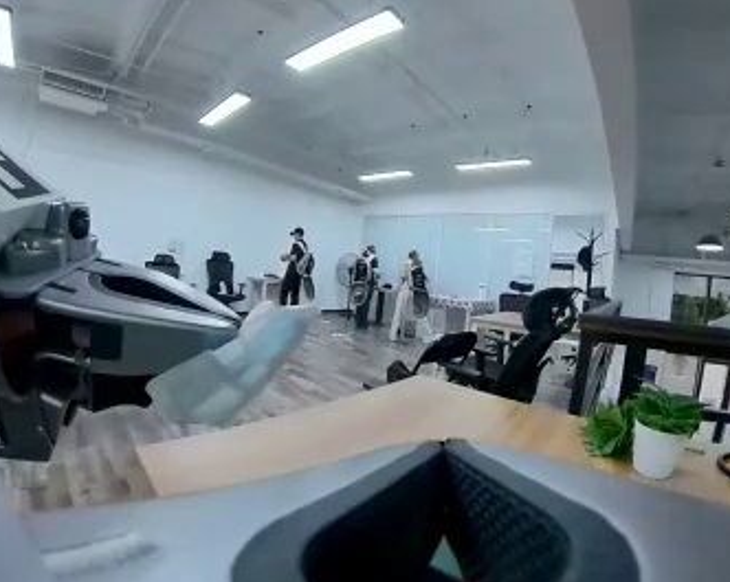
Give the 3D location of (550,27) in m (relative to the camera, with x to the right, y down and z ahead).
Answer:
(1.664, -2.583, 2.327)

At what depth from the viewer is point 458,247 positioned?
5368 mm

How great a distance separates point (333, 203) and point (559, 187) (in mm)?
4321

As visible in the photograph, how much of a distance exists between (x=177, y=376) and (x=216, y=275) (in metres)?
5.954

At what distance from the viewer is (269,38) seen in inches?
132.30

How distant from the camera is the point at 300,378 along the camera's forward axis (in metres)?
3.333

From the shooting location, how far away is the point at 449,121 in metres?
4.607

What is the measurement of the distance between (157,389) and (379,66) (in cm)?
444.5

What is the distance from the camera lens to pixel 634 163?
1965 mm

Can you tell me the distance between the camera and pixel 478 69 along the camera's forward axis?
3.277 metres

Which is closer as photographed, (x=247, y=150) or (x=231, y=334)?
(x=231, y=334)

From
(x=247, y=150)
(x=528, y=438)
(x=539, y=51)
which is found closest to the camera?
(x=528, y=438)

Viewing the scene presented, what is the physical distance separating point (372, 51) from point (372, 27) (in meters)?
1.552

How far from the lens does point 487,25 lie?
2557 millimetres

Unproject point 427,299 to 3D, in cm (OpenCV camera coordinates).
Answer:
(100.1, 14.8, 532.0)

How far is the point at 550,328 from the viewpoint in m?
1.000

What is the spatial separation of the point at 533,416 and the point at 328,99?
5.084m

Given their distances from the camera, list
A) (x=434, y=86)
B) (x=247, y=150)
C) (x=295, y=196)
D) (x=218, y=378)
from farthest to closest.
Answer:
1. (x=295, y=196)
2. (x=247, y=150)
3. (x=434, y=86)
4. (x=218, y=378)

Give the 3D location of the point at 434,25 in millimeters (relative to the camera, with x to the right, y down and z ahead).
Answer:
(573, -2690, 2745)

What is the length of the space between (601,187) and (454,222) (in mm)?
2519

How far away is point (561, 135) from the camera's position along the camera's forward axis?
4.176 metres

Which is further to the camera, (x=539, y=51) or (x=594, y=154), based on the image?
(x=594, y=154)
